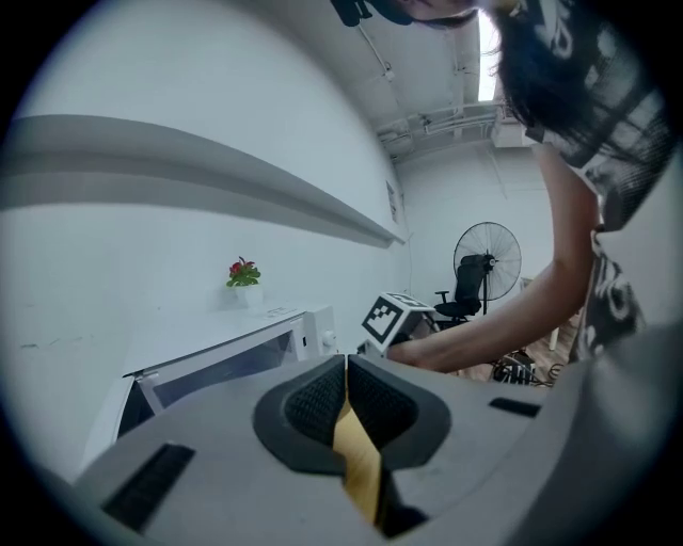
What's the camera's distance to the spot at pixel <263, 227>?
1. 29.8 cm 2. 63.6 cm

2

How big is the depth gap between the spot at pixel <354, 138> and the spot at pixel <327, 237>?
1. 18.4 cm 2. 10.2 cm

1

Let me know the depth of the spot at pixel <321, 247>.
1. 33.7 cm 2. 19.8 cm 3. 57.2 cm 4. 97.1 cm

4

Kindly provide the distance between the spot at pixel <327, 237> and the spot at pixel <321, 247>.
1. 17.0 cm 2. 28.7 cm 3. 10.1 cm

3

Find the real distance, not the image one, between the spot at pixel <434, 237> and the spot at pixel <354, 138>.
1. 136.5 cm 2. 95.5 cm 3. 66.9 cm 4. 195.1 cm

4

How far back from the lens is the spot at pixel <444, 188>?
1. 477.1 cm 2. 995.1 cm 3. 2075.4 cm 4. 228.8 cm

4

So which is further, the spot at pixel <412, 362> or the spot at pixel <434, 237>?
1. the spot at pixel <434, 237> 2. the spot at pixel <412, 362>

1

